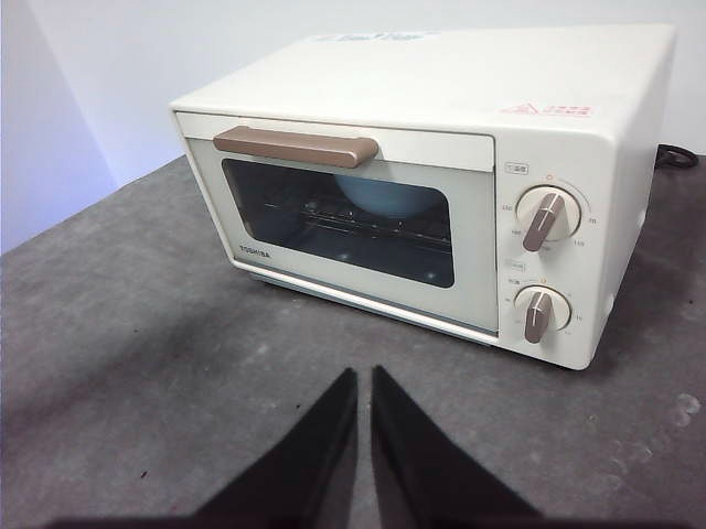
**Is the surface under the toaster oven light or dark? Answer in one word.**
Dark

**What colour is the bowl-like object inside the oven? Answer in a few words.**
Light blue

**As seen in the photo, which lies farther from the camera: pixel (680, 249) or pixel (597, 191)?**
pixel (680, 249)

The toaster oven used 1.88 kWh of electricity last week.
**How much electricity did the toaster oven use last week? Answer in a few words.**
1.88 kWh

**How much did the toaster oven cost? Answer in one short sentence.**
I can't tell its price from the photo.

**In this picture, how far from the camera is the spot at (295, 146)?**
about 344 mm

